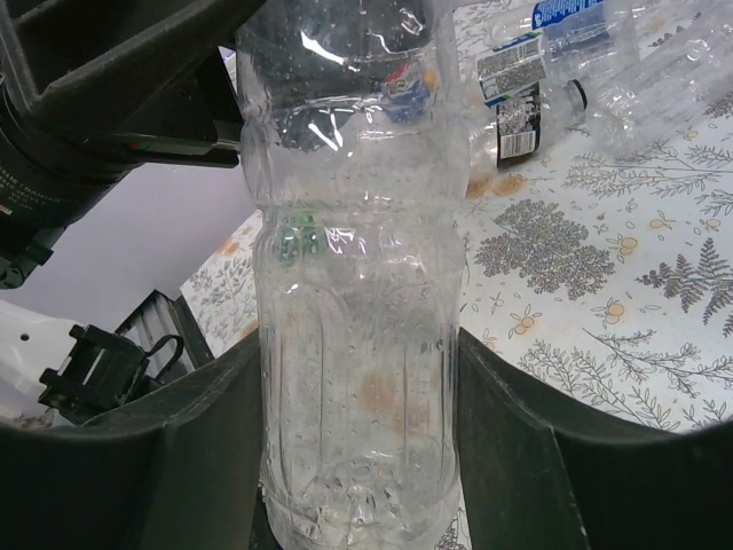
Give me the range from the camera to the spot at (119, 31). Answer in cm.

roughly 12.3 cm

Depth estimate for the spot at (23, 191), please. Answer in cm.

roughly 19.4 cm

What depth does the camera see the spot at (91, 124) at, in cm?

roughly 12.3 cm

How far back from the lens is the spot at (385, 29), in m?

roughly 0.113 m

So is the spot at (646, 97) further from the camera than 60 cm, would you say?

no

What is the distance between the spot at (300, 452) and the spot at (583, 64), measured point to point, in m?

roughly 0.499 m

